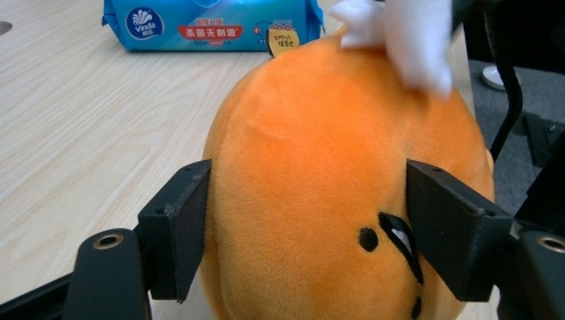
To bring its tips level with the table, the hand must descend 2.6 in.
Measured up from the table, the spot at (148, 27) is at 1.1 in.
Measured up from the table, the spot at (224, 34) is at 0.9 in.
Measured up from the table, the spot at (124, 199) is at 0.0 in.
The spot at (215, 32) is 1.0 in above the table.
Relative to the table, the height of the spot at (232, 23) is 1.3 in.
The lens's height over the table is 6.1 in.
